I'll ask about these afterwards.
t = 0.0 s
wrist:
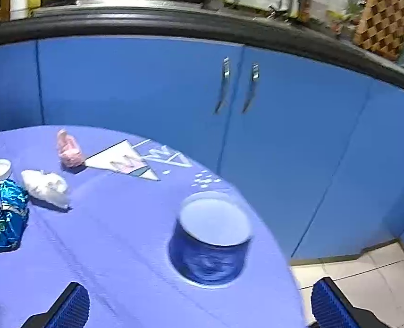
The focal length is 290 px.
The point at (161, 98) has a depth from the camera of 21.1 in.
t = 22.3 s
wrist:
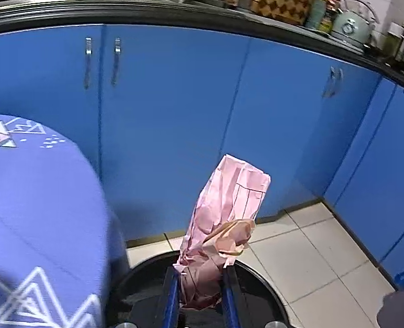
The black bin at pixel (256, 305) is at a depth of 3.4 in.
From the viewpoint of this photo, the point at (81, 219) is 11.5 in away.
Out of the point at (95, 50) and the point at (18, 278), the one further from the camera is the point at (95, 50).
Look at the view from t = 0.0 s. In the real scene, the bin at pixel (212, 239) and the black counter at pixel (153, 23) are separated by 15.4 in, point to point.
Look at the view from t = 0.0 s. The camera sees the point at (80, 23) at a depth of 16.6 in.
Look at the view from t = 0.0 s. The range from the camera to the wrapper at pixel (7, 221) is 9.3 in.
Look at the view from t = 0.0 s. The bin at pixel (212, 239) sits 9.1 in from the camera.
